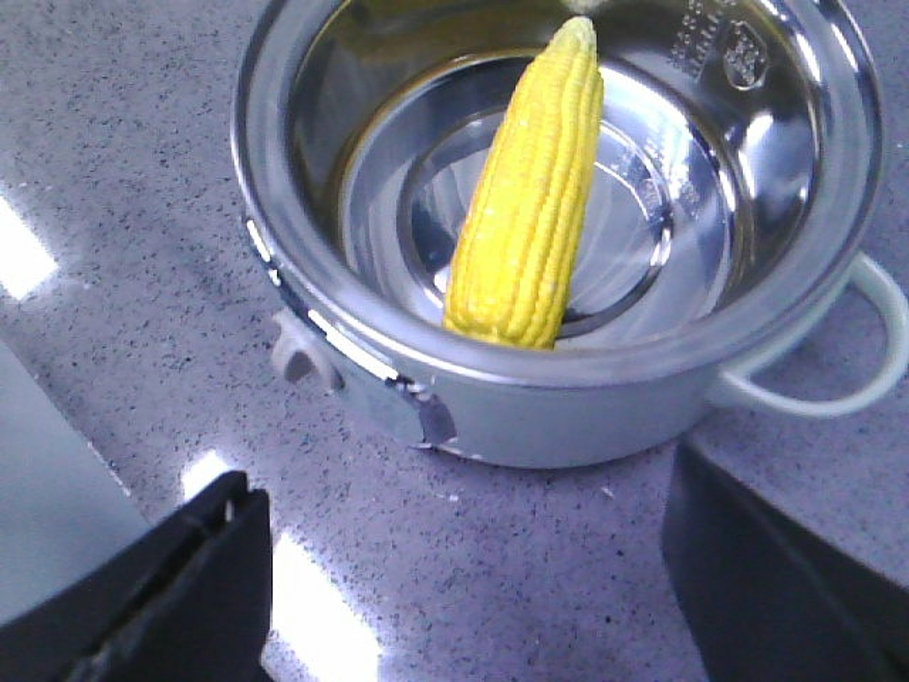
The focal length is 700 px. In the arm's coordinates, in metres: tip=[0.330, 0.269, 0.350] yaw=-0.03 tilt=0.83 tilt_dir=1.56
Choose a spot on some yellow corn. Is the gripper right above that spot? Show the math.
Yellow corn: at (533, 192)
Going straight down, the gripper lands at: (479, 621)
Gap right in the image ≈ 0.029 m
Gap up in the image ≈ 0.159 m
Image right, in the arm's axes = (cos(yaw), sin(yaw)) = (cos(-0.03), sin(-0.03)) = (1.000, -0.030)
Image up, in the arm's axes = (-sin(yaw), cos(yaw)) = (0.030, 1.000)
Move = gap right * image right + gap up * image up = 0.029 * (1.000, -0.030) + 0.159 * (0.030, 1.000) = (0.034, 0.158) m
New position = tip + move = (0.330, 0.269) + (0.034, 0.158) = (0.364, 0.427) m
Length of the move = sqrt(0.034^2 + 0.158^2) = 0.162 m
Lined up (within 0.02 m)? 0.162 >= 0.02, so no
